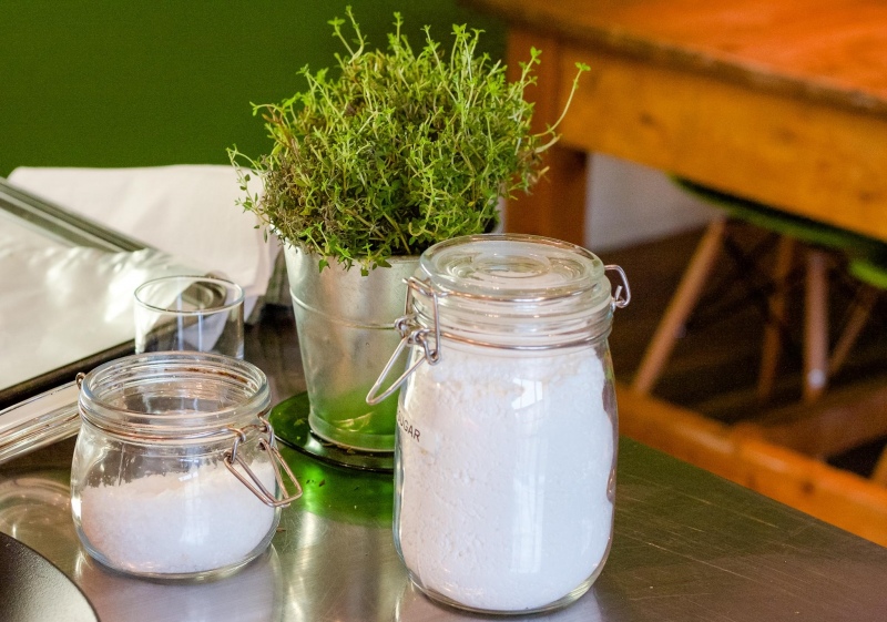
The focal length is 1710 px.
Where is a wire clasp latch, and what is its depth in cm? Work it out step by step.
Position in the image: (411, 339)
Edges: (374, 405), (432, 287)
Apparent size = sqrt((432 - 374)^2 + (405 - 287)^2) = 131 px
True size ≈ 6.2 cm
Distance from the camera = focal length * true size / apparent size = 1710 * 6.2 / 131 = 80.9 cm
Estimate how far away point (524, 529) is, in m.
0.801
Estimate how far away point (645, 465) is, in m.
0.993
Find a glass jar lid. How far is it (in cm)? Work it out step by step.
Position in the image: (515, 292)
Edges: (417, 276), (612, 301)
Apparent size = sqrt((612 - 417)^2 + (301 - 276)^2) = 197 px
True size ≈ 9.2 cm
Distance from the camera = focal length * true size / apparent size = 1710 * 9.2 / 197 = 79.9 cm
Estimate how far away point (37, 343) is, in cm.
105.0
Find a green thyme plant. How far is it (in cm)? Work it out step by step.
Position in the image: (396, 148)
Edges: (243, 201), (585, 68)
Apparent size = sqrt((585 - 243)^2 + (201 - 68)^2) = 367 px
True size ≈ 19.8 cm
Distance from the camera = focal length * true size / apparent size = 1710 * 19.8 / 367 = 92.3 cm
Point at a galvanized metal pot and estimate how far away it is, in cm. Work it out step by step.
Position in the image: (348, 344)
Edges: (335, 262), (355, 448)
Apparent size = sqrt((355 - 335)^2 + (448 - 262)^2) = 187 px
True size ≈ 10.4 cm
Distance from the camera = focal length * true size / apparent size = 1710 * 10.4 / 187 = 95.1 cm
